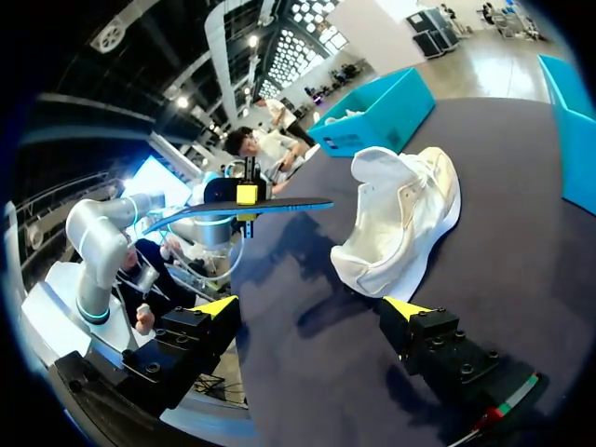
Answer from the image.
**Question:** Quick one: depth of the point at x=374, y=251 (inches)? No need to be exact. Leave out the unit.
**Answer:** 10

**Question:** I want to know how far the insole @ x=245, y=211 is from the point at x=249, y=104. Give it in inches. No need to be exact. Leave out the unit.
**Answer:** 322

**Question:** What distance is there between the point at x=374, y=251 and the point at x=297, y=93 (inches)? No need to be exact. Leave out the unit.
**Answer:** 299

**Question:** How far into the scene is the insole @ x=245, y=211, counting from the camera (inches)? No need to be exact. Leave out the unit.
**Answer:** 7

